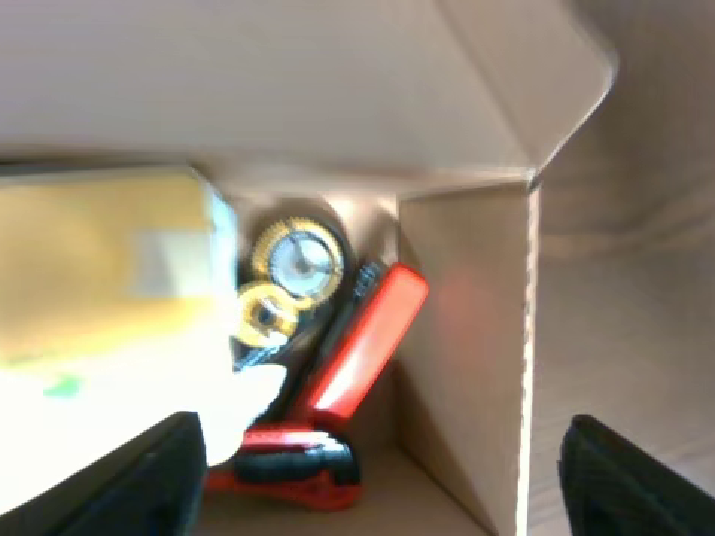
> Vertically, in the tool's frame, how far is it from the tool tip's line to the small brown cardboard box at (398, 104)?
5.1 cm up
> teleop check: sideways distance from claw to the small brown cardboard box?
0.6 cm to the right
> Tell me the distance from the viewpoint to the small brown cardboard box.
15.4 cm
